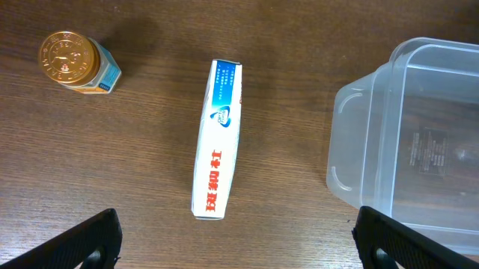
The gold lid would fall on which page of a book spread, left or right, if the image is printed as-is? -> left
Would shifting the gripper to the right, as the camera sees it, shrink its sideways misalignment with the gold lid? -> no
